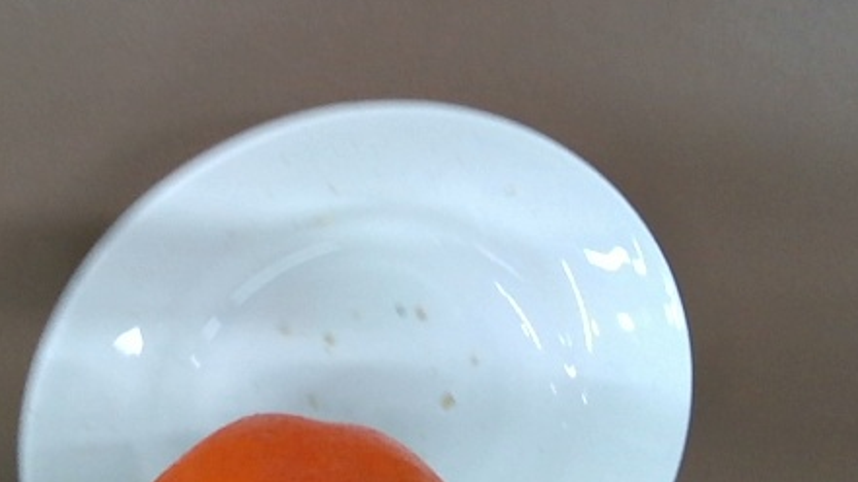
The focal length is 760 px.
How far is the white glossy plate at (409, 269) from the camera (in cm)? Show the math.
Real size ≈ 21.1 cm
Edges: (53, 313), (690, 357)
Size in pixels = √((690 - 53)² + (357 - 313)²) = 639 px
Depth = focal length · real size / size in pixels = 760 · 21.1 / 639 = 25.1 cm
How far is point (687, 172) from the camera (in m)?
0.28
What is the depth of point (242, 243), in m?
0.24
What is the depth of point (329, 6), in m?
0.24
